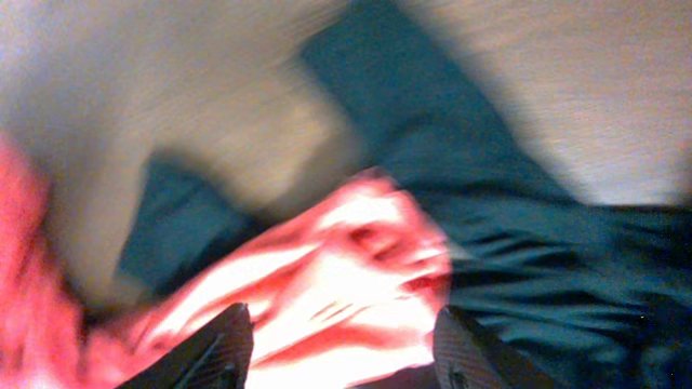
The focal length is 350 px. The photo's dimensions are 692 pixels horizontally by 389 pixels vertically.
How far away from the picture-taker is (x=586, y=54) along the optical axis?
21.8 cm

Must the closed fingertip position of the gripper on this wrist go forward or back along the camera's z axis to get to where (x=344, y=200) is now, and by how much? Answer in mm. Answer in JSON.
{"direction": "forward", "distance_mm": 162}

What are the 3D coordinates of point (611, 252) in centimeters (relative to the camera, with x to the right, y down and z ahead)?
(17.0, 3.7, 22.0)

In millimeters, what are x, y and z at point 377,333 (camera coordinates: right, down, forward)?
(27, 106, 266)

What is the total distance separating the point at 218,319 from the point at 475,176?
20.0cm

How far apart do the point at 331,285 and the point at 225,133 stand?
149 millimetres

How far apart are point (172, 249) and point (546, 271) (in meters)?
0.30

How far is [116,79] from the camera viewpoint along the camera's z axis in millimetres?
309

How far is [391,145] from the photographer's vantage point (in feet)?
0.83

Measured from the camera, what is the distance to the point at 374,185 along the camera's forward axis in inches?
10.02

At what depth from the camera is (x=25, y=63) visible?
33.3 cm

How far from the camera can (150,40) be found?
29.6 cm

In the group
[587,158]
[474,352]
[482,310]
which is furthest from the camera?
[482,310]

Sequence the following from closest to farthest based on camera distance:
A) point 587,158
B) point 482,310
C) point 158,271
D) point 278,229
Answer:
1. point 587,158
2. point 482,310
3. point 278,229
4. point 158,271

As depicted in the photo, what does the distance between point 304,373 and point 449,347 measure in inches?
9.19

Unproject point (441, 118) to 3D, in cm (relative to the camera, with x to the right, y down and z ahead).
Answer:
(6.8, -5.2, 24.1)

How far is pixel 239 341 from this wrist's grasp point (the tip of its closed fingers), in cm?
2.7

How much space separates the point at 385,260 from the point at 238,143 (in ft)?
0.49

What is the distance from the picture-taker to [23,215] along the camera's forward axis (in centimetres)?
33.7

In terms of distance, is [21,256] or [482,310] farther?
[21,256]

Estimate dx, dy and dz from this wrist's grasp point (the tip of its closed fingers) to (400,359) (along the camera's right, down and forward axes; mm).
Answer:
(43, 89, 167)

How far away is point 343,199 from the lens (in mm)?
257

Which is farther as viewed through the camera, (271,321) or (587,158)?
(271,321)

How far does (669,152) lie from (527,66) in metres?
0.10

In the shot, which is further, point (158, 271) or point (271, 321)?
point (158, 271)

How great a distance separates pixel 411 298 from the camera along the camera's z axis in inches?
10.12

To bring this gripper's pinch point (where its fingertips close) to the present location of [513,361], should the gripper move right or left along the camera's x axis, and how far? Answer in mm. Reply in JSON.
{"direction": "right", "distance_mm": 31}
